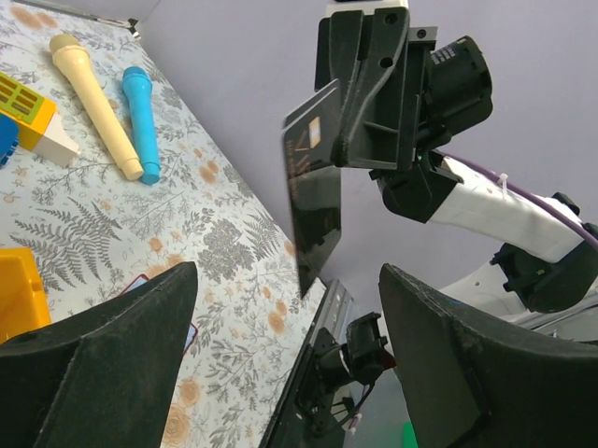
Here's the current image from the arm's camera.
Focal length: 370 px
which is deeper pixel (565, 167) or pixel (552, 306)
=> Looks like pixel (565, 167).
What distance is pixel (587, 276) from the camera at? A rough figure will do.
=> 42 centimeters or so.
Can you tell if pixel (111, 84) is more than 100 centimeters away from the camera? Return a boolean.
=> False
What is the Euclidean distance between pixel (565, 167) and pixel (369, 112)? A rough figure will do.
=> 65 centimeters
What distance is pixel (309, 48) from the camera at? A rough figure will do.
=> Estimated at 74 centimeters.
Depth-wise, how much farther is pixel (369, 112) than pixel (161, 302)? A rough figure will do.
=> 11 centimeters behind.
